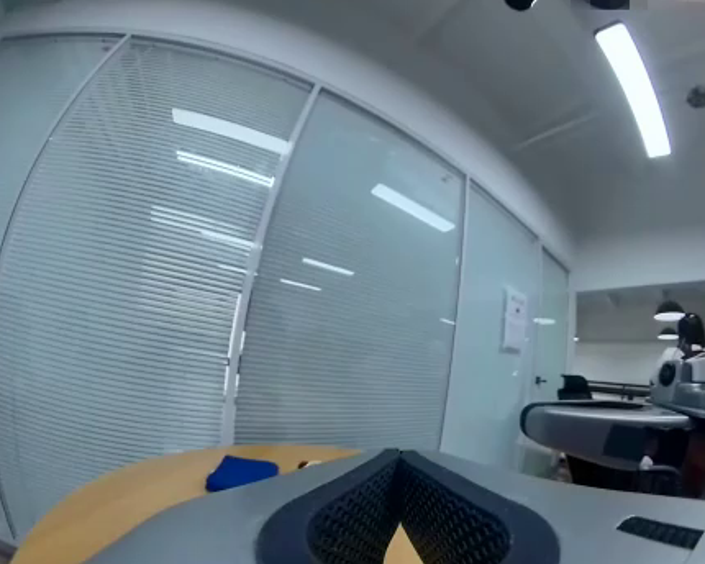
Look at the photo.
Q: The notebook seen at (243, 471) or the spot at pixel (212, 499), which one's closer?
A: the spot at pixel (212, 499)
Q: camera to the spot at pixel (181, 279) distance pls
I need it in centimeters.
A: 79.9 cm
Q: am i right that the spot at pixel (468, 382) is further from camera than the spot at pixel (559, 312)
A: no
